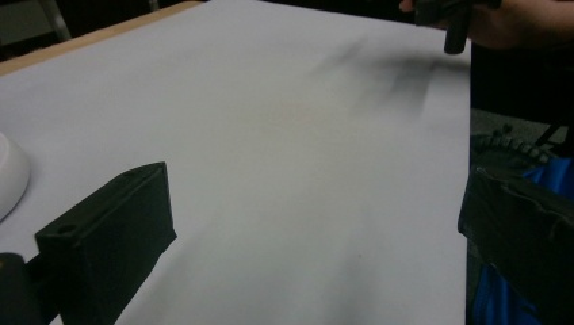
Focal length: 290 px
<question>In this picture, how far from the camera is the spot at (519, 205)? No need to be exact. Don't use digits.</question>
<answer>Seven centimetres.</answer>
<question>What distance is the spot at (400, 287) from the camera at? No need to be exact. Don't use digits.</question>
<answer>Seventeen centimetres.</answer>
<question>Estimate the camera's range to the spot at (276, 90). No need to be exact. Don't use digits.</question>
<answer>Thirty-four centimetres.</answer>
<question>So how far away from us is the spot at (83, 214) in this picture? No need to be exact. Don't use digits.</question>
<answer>Six centimetres.</answer>
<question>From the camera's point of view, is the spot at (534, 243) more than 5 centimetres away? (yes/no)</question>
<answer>Yes.</answer>
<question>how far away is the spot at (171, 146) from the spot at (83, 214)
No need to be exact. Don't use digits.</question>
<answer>Twenty centimetres.</answer>
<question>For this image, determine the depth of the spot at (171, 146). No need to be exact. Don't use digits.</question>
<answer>Twenty-five centimetres.</answer>
